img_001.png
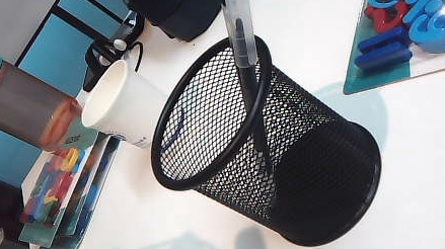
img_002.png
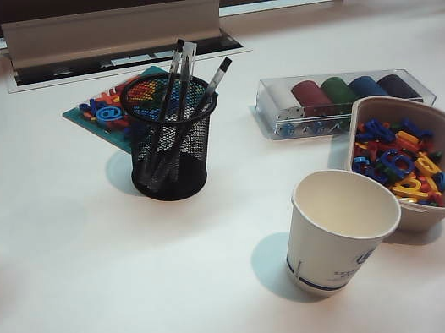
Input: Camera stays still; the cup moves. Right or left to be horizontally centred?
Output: left
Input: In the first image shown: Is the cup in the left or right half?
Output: left
